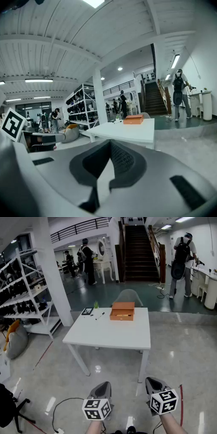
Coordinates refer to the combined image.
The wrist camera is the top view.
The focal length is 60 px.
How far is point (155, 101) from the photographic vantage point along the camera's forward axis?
3.710 meters

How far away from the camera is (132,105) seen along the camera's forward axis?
12.091ft

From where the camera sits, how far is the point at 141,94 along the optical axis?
3295 millimetres

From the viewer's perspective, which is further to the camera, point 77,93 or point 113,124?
point 77,93

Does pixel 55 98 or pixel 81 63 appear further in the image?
pixel 55 98

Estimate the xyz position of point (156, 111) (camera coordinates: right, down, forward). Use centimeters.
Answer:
(273.9, 15.9, 312.6)

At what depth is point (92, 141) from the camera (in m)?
0.893

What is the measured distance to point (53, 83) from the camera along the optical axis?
304.8cm

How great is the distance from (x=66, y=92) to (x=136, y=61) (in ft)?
25.634

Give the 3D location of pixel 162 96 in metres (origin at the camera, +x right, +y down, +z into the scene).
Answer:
(3.749, -0.808, 3.565)

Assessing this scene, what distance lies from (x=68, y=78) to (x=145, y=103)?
16.437 ft

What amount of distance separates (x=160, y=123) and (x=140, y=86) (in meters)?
3.200

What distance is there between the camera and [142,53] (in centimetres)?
480.7

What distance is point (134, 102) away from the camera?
150.30 inches

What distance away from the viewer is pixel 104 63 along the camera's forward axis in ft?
6.952

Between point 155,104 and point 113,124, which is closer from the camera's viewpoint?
point 113,124

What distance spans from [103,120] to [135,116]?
1.642m
